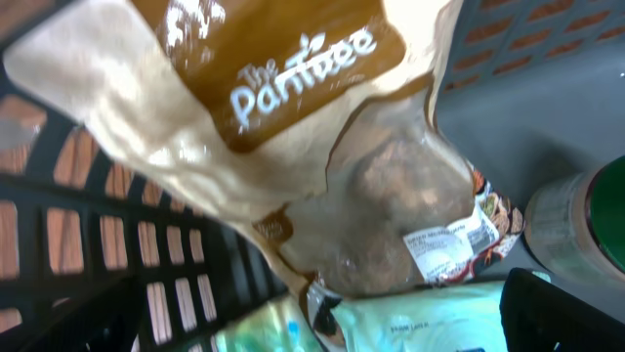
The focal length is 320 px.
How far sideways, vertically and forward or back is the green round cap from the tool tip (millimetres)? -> Right 138 mm, up 2 mm, forward 58 mm.
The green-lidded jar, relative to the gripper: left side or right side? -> Right.
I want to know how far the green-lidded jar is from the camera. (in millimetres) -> 162 mm.
